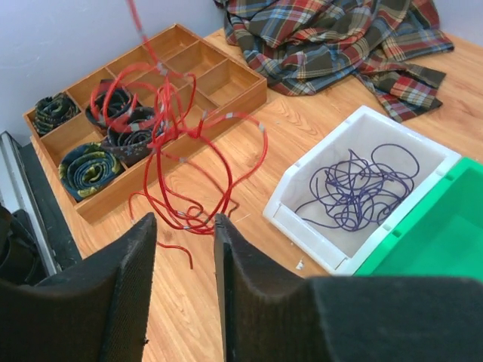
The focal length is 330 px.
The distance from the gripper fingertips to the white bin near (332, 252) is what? 25.3 cm.
